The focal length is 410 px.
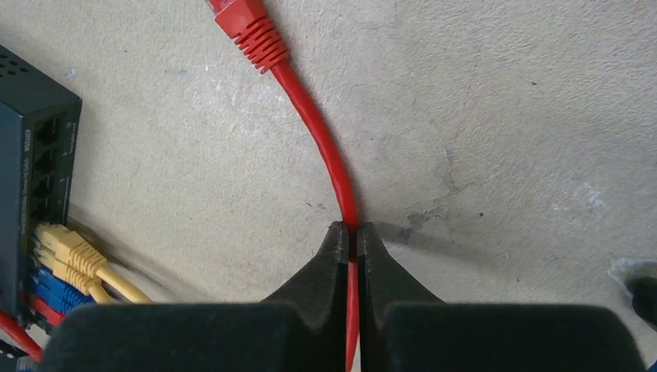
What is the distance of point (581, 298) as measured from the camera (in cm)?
13.5

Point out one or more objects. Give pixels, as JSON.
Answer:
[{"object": "red cable", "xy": [319, 135]}]

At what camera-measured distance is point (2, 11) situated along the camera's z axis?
16.9 centimetres

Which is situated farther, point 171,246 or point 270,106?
point 171,246

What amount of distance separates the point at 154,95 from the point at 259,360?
6.00 inches

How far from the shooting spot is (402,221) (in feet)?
0.482

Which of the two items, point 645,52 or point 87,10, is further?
point 87,10

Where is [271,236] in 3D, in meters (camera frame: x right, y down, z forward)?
(-0.024, 0.021, 0.173)

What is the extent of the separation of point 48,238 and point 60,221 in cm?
1.4

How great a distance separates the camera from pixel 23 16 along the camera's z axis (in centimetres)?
16.7

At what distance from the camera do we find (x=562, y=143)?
4.53 inches

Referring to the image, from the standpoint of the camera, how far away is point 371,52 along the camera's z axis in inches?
4.88

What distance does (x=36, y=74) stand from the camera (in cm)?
17.4

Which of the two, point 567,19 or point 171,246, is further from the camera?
point 171,246

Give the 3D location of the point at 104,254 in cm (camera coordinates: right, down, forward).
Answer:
(-11.7, 3.6, 22.1)

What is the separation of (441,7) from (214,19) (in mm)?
75

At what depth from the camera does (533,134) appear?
117mm
